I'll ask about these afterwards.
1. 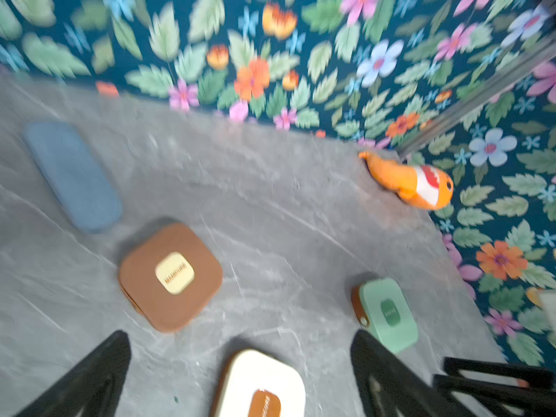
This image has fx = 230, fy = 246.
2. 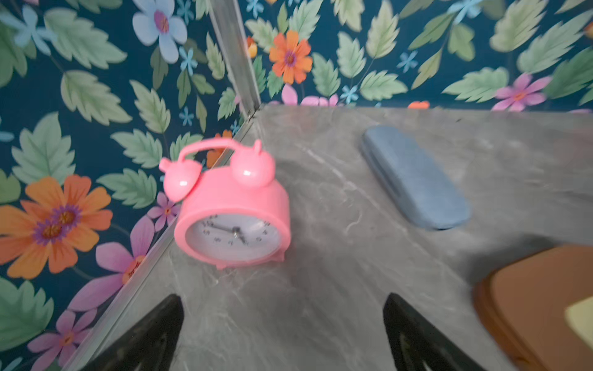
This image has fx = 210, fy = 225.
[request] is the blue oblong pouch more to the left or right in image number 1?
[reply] left
